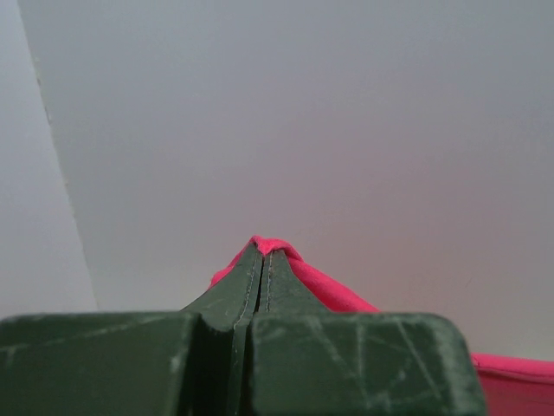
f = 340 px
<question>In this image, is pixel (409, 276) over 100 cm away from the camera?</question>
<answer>Nope</answer>
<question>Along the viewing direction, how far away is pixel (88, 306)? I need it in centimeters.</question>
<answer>It's roughly 61.0 cm from the lens.</answer>
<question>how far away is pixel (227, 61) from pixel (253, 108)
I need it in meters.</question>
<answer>That's roughly 0.063 m.</answer>
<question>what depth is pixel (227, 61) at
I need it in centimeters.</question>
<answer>Estimated at 40.4 cm.</answer>
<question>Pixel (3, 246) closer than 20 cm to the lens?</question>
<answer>Nope</answer>
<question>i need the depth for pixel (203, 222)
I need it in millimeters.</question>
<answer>Around 536 mm.</answer>
